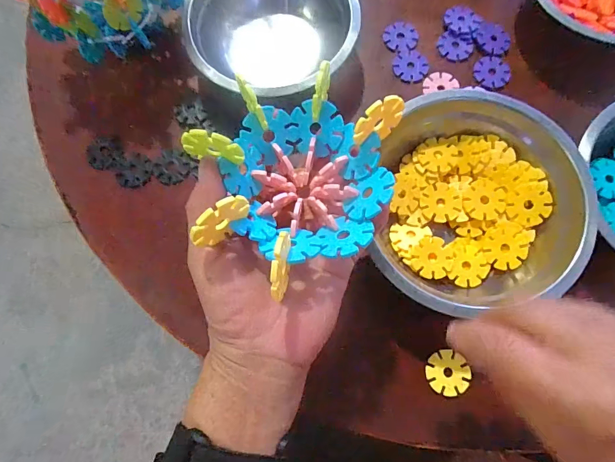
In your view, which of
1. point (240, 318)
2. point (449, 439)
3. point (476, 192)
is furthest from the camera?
point (476, 192)

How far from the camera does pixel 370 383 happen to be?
289mm

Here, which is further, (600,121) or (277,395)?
(600,121)

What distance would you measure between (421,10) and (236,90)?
0.20 m

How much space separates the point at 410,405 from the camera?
0.28 meters

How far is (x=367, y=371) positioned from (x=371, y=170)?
162 millimetres

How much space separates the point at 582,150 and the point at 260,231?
0.25 m

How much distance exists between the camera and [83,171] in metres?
0.33

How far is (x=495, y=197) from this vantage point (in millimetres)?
296

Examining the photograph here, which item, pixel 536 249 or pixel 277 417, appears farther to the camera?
pixel 536 249

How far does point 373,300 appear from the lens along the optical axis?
0.30 meters

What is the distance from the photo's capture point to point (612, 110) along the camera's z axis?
286mm

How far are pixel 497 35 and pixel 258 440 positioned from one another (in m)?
0.38

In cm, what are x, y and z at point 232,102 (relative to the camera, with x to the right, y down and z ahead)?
(-6.2, -10.7, 31.7)

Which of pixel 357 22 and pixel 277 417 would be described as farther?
pixel 357 22

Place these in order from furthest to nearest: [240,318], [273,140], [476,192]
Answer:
[476,192], [273,140], [240,318]

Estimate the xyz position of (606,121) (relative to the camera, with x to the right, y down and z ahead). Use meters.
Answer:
(0.224, -0.082, 0.285)

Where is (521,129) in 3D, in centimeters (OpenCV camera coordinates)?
(16.8, -7.9, 29.9)

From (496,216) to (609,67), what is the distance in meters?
0.26

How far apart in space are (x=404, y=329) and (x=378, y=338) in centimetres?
2.2

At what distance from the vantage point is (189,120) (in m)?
0.34

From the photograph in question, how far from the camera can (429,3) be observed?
36.8 cm

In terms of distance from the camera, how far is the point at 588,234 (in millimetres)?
261
